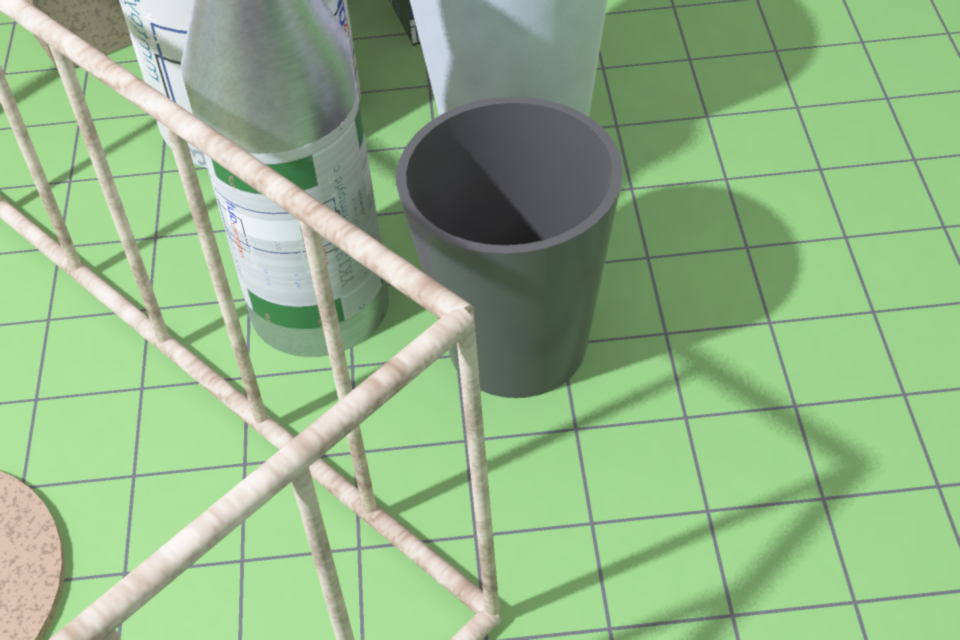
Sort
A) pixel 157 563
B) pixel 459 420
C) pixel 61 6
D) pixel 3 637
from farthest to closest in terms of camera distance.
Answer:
pixel 61 6, pixel 459 420, pixel 3 637, pixel 157 563

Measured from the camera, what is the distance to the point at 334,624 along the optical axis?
32.0cm

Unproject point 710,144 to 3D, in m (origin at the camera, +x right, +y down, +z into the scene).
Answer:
(0.089, -0.068, 0.522)

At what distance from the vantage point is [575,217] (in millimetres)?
439

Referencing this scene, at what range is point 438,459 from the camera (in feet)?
1.422

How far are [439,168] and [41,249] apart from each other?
16.6cm

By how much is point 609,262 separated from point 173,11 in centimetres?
17.4

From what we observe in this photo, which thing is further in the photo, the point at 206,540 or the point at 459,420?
the point at 459,420

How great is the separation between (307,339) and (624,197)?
0.437 ft

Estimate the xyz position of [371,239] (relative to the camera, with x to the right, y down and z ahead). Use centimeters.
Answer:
(-2.4, -1.8, 30.5)

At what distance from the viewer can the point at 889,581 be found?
0.397 metres

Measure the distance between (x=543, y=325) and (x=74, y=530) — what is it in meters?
0.160

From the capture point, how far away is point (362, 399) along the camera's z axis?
0.905ft

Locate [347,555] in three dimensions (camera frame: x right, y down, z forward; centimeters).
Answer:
(-4.0, 7.2, 41.2)

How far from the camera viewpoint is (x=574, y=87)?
480mm

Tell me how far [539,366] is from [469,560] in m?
0.066

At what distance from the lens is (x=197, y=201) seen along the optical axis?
0.362 meters

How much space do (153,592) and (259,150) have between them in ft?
0.563

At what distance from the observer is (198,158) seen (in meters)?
0.518

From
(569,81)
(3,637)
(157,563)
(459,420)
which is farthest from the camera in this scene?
(569,81)

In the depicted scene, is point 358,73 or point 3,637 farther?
point 358,73

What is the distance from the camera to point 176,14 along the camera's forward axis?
0.463 m

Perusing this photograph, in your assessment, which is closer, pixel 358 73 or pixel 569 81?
pixel 569 81
